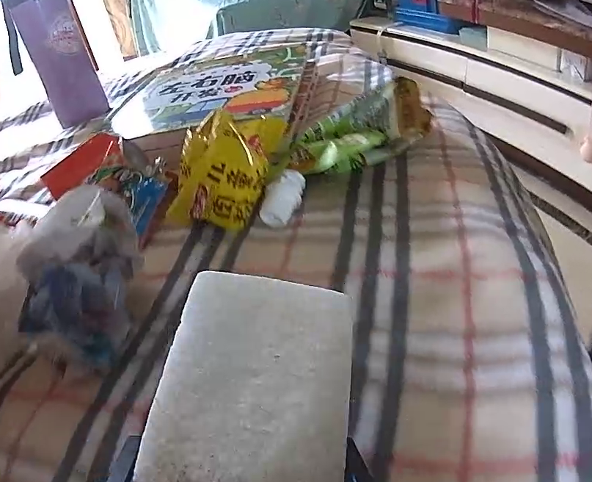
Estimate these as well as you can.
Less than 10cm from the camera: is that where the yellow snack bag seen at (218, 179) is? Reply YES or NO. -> NO
